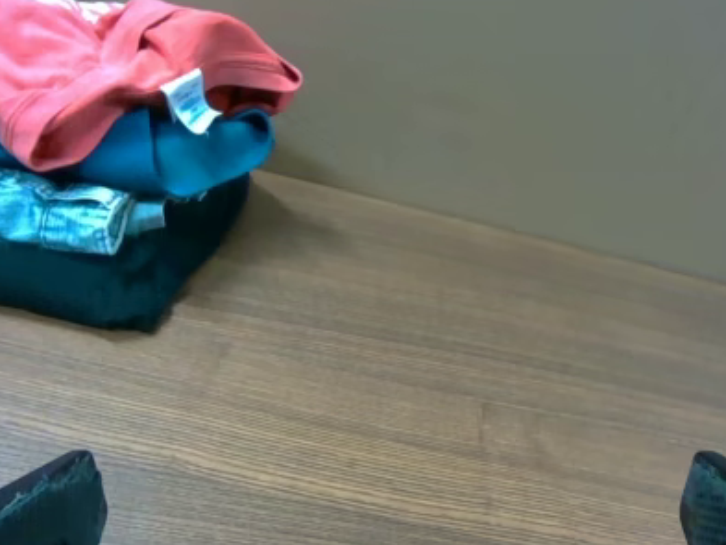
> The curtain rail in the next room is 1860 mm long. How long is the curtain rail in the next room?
1860 mm
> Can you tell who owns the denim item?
No, I can't tell from the photo
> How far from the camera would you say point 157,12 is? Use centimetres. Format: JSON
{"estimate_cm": 42.1}
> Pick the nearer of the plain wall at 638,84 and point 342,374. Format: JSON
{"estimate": "point 342,374"}
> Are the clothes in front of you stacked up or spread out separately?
Stacked in a pile
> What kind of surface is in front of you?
A brown wood-grain surface
